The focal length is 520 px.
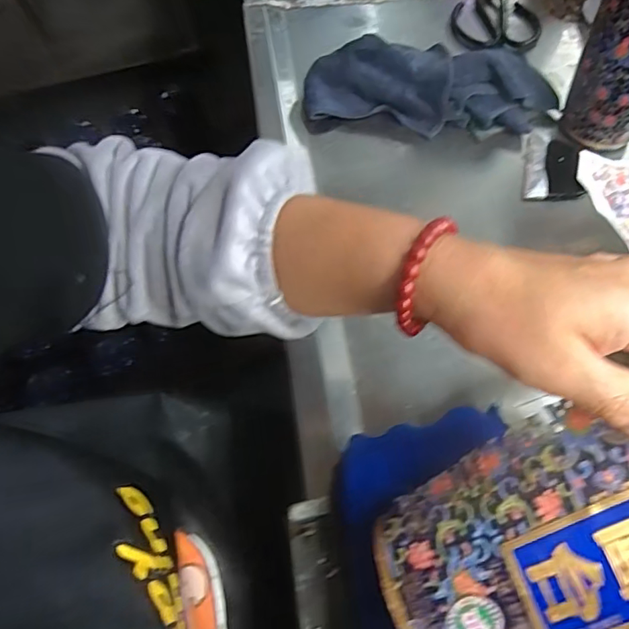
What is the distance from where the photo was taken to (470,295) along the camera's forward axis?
202 mm

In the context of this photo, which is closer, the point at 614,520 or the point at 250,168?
the point at 614,520

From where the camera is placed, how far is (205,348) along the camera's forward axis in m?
0.929

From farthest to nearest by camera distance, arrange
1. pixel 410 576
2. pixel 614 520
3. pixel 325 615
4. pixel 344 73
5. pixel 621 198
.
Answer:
pixel 344 73 > pixel 621 198 > pixel 325 615 > pixel 410 576 > pixel 614 520

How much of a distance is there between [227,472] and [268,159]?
0.325 m

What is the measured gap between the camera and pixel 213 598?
0.372m

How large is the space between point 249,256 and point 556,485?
0.175 m

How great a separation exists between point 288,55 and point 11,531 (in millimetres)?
565

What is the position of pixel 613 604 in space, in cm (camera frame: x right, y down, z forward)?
(12.1, 11.4, 20.8)

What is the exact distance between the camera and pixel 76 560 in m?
0.224

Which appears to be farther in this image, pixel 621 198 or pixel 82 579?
pixel 621 198

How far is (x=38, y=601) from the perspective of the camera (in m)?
0.201

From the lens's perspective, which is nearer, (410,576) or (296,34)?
(410,576)

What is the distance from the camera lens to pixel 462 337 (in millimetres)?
212

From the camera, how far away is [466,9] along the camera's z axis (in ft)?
1.873

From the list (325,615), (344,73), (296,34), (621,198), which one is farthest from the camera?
(296,34)

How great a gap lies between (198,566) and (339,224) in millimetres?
248

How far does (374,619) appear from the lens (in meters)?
0.295

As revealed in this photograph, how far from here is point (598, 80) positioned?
0.406 m

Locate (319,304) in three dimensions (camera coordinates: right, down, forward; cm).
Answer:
(0.5, -0.7, 26.8)

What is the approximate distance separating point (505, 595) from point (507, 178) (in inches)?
14.91

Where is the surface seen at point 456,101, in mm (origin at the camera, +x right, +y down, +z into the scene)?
(136, -206, 462)

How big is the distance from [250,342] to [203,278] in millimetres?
658
